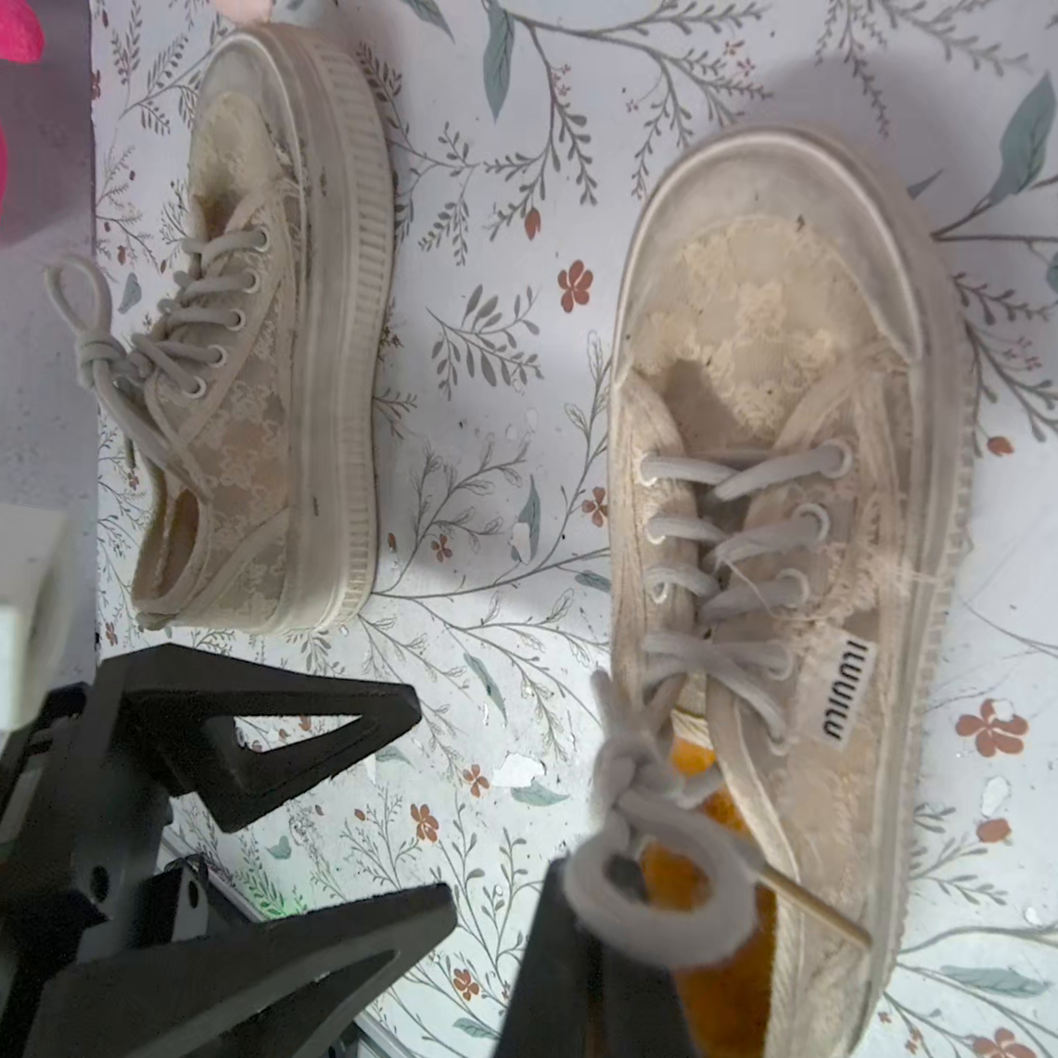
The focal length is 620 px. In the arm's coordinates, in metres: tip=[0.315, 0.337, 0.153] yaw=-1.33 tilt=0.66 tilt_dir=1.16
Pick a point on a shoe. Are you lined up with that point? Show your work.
Shoe: pixel (790, 411)
Where the gripper would land if it went straight down: (734, 756)
Offset right in the image ≈ 0.005 m
Offset up in the image ≈ 0.077 m
Image right, in the arm's axes = (cos(yaw), sin(yaw)) = (cos(-1.33), sin(-1.33)) = (0.238, -0.971)
Image up, in the arm's axes = (-sin(yaw), cos(yaw)) = (0.971, 0.238)
Move = offset right * image right + offset up * image up = 0.005 * (0.238, -0.971) + 0.077 * (0.971, 0.238) = (0.076, 0.013) m
New position = tip + move = (0.315, 0.337) + (0.076, 0.013) = (0.391, 0.350) m
Length of the move = sqrt(0.076^2 + 0.013^2) = 0.077 m
Lined up (within 0.02 m)? 0.077 >= 0.02, so no
